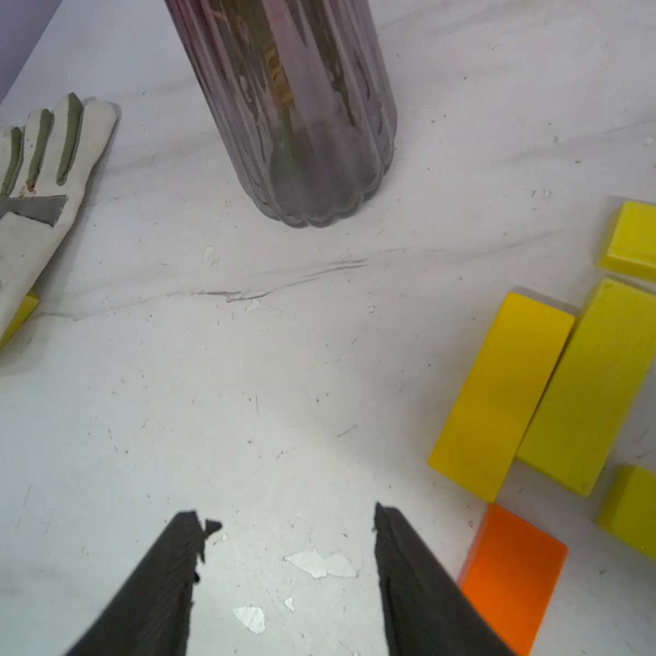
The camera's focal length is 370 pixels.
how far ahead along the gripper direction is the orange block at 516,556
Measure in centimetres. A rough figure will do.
4 cm along the approach axis.
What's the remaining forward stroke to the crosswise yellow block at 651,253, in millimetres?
I'd say 106 mm.
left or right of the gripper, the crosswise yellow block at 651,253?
Pretty sure it's right.
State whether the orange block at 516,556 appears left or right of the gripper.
It's right for the orange block at 516,556.
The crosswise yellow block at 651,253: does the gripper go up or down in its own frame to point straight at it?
Move up.
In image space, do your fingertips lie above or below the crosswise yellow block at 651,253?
The fingertips appear below the crosswise yellow block at 651,253 in the image.
